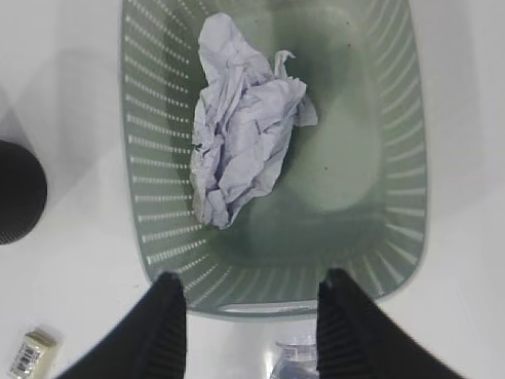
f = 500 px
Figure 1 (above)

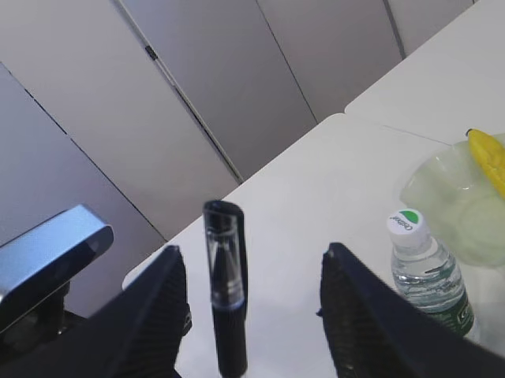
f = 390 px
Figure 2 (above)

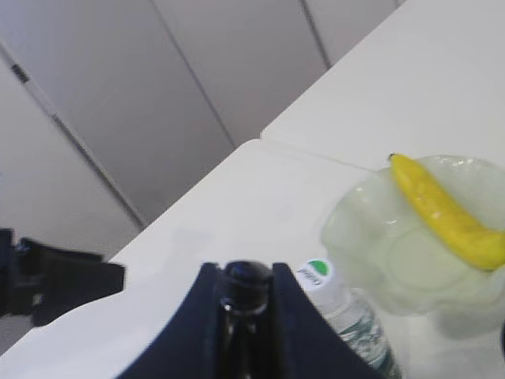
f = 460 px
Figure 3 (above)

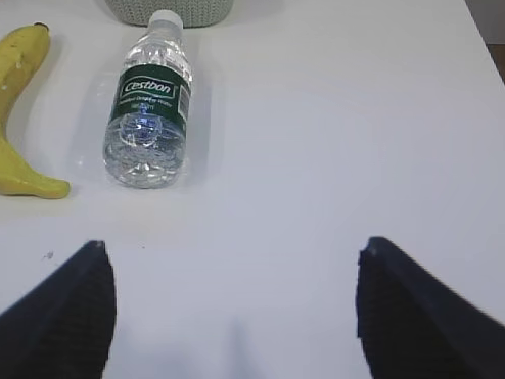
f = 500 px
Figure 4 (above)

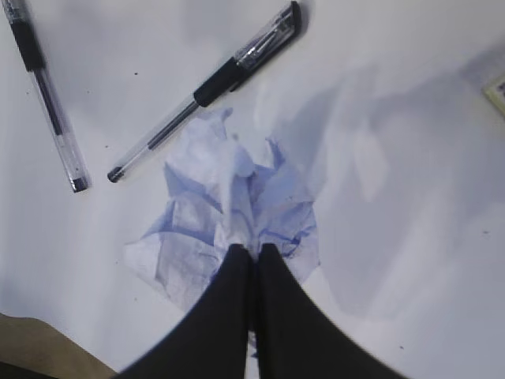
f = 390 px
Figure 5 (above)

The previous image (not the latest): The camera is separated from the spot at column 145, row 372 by 0.320 m.
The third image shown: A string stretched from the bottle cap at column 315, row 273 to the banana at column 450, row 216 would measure 0.241 m.
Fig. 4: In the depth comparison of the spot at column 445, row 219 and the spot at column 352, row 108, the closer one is the spot at column 445, row 219.
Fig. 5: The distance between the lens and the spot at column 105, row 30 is 0.228 m.
